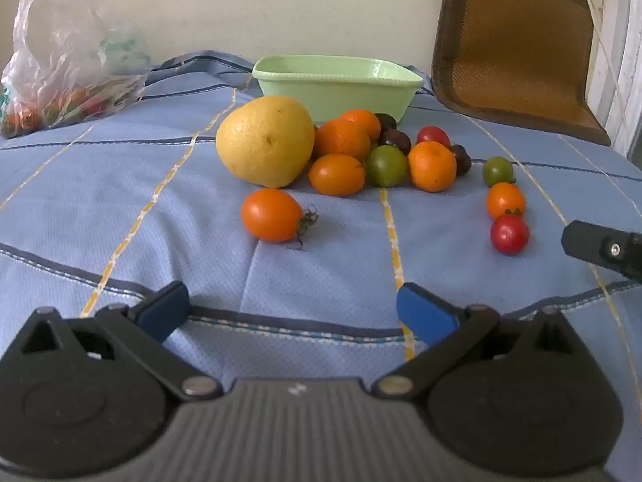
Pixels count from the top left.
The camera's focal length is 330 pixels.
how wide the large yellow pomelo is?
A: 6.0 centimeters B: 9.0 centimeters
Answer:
A
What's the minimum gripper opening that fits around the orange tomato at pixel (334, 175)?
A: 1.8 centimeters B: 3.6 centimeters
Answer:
B
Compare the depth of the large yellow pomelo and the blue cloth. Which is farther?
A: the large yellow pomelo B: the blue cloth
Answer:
A
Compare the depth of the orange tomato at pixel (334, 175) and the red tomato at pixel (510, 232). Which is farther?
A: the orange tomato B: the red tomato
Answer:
A
